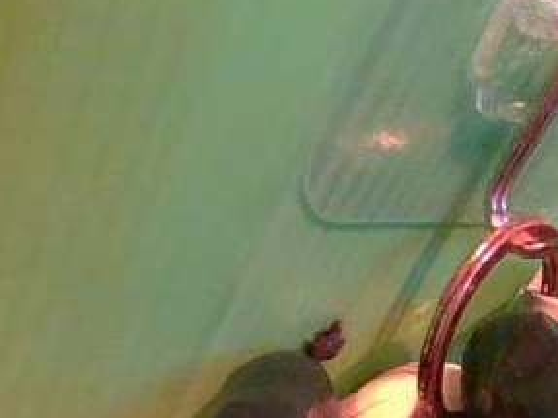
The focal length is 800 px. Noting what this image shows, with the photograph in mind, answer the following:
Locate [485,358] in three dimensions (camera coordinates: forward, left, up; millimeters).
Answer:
(91, -24, -18)

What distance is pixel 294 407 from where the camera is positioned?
77 millimetres

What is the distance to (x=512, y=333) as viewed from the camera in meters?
0.090

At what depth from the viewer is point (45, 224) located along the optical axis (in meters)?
0.072

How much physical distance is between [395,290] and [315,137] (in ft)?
0.122

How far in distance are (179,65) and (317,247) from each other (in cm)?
3.5

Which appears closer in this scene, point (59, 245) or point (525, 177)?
point (59, 245)

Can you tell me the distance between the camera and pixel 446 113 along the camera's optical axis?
97 mm

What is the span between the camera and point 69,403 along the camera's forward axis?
0.284 feet

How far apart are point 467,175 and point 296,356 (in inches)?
1.36

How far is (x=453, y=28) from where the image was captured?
0.294 ft

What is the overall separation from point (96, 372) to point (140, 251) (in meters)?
0.016

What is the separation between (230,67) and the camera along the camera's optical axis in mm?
73

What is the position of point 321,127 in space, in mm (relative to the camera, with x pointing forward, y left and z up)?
(85, -5, 8)

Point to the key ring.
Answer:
(467,288)

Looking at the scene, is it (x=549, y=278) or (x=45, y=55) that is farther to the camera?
(x=549, y=278)

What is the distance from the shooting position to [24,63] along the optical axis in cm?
6.4
